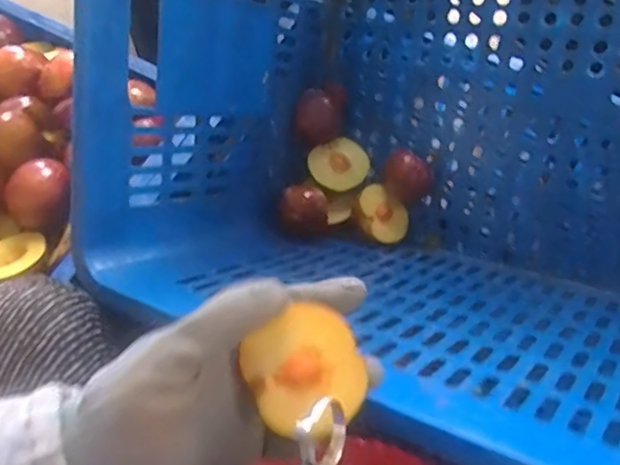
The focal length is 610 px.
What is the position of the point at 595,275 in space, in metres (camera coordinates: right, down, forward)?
(0.248, 0.037, 0.526)

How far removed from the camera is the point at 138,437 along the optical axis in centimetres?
25.3

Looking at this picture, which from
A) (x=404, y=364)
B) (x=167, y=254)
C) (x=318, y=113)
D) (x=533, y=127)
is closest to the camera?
(x=404, y=364)

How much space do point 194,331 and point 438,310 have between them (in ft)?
0.79

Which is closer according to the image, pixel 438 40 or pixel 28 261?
pixel 28 261

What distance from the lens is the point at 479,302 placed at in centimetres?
47.9

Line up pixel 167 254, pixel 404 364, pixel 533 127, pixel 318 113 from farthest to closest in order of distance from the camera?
pixel 318 113 > pixel 533 127 > pixel 167 254 > pixel 404 364

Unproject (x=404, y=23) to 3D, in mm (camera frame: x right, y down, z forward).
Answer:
(94, -207, 600)

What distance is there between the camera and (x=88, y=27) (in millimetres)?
413

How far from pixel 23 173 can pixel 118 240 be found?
0.401 feet

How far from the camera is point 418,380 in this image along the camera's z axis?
0.34 metres

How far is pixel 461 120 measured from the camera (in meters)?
0.58

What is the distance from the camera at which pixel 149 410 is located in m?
0.25

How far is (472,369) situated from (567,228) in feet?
0.77

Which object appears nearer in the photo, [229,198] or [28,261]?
[28,261]

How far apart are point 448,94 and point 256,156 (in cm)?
20.0

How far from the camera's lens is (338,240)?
60.4 centimetres

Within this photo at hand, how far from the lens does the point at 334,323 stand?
11.22 inches

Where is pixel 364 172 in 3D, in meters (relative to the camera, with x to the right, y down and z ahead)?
(0.056, -0.061, 0.625)

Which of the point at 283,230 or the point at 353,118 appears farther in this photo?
the point at 353,118

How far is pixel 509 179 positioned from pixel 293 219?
0.21 metres

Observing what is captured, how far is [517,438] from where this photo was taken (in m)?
0.29

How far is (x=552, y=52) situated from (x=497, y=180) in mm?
121
